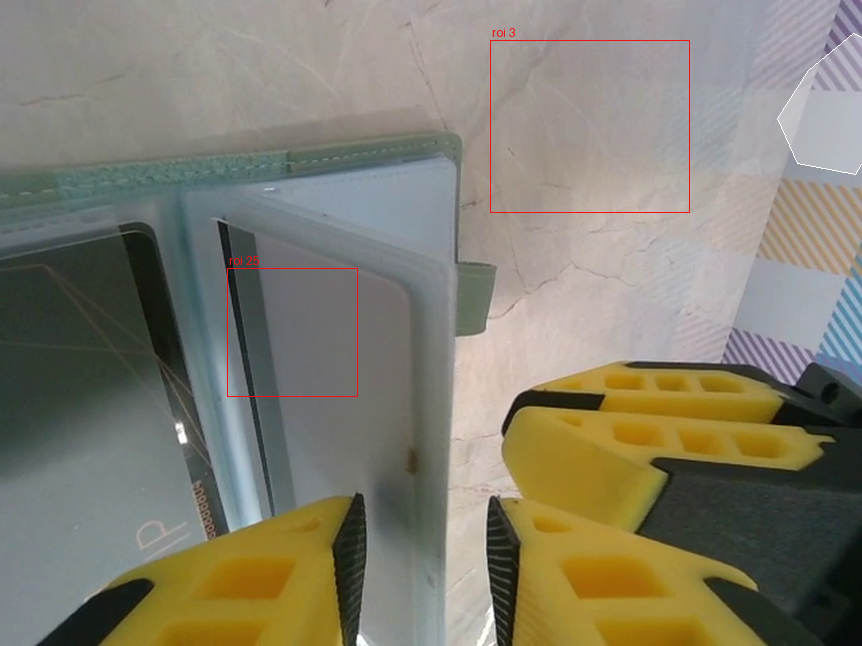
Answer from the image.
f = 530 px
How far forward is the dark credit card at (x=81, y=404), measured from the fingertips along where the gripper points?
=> 0.4 in
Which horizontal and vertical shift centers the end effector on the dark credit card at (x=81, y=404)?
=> 2.5 in left, 0.7 in up
